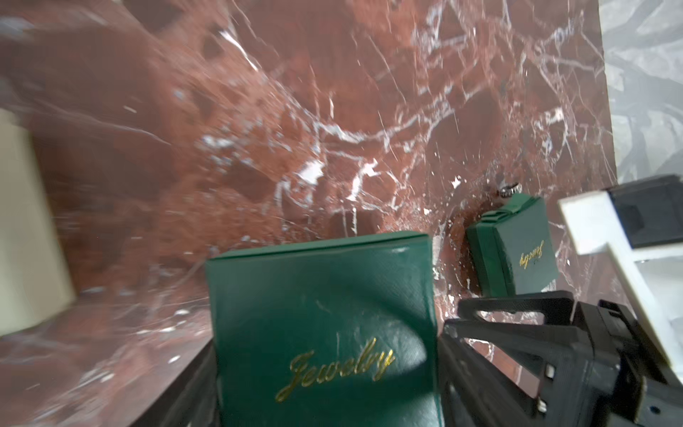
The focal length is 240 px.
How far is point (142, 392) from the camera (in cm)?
13.7
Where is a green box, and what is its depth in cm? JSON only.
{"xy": [513, 255], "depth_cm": 22.7}
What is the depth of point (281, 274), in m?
0.084
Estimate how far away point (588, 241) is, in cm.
12.9
